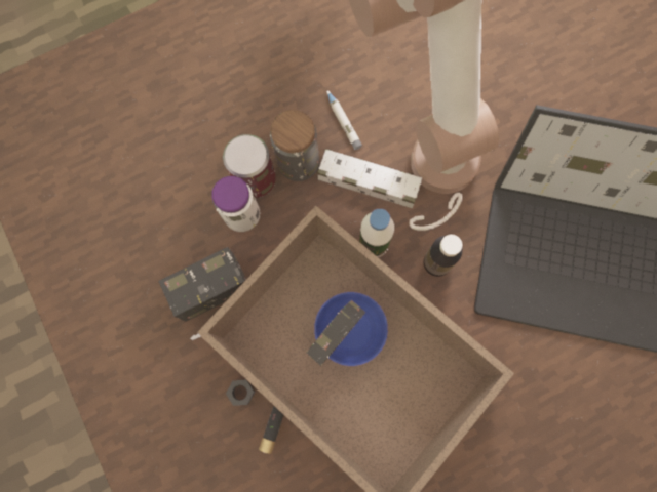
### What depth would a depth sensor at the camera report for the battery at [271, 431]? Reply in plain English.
Approximately 0.900 m.

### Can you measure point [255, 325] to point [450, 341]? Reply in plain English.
Approximately 0.319 m.

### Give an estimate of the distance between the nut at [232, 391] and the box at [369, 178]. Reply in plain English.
That's roughly 0.417 m.

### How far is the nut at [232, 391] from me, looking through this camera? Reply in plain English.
Looks like 0.917 m.

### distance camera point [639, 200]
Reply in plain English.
0.942 m, roughly.

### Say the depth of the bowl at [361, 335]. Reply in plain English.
It's 0.947 m away.

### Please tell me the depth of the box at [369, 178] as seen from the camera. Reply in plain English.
Maybe 0.982 m.

